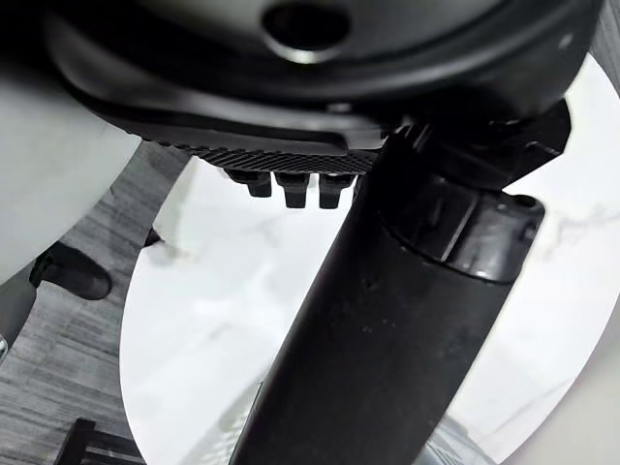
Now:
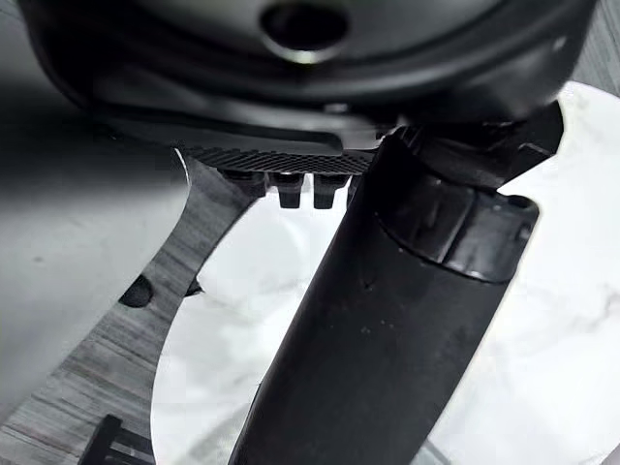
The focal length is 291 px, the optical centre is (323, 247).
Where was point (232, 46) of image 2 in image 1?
on the gripper
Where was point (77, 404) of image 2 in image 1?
[42, 411]
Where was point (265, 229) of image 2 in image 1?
hidden
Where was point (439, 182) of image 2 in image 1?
on the gripper
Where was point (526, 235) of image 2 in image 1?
on the gripper
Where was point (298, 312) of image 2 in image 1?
on the gripper
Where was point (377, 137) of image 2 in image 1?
on the gripper
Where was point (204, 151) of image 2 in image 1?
on the gripper
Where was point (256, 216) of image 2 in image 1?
hidden
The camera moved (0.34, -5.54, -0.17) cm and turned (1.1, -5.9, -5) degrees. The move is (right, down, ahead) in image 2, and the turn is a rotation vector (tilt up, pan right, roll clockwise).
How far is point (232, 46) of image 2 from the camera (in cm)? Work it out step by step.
Same point in image 1: it moves with the camera, so can't triangulate
Estimated depth ≈ 4.4 cm
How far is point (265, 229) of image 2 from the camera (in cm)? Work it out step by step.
Same point in image 1: hidden, so can't triangulate
Estimated depth ≈ 22.7 cm
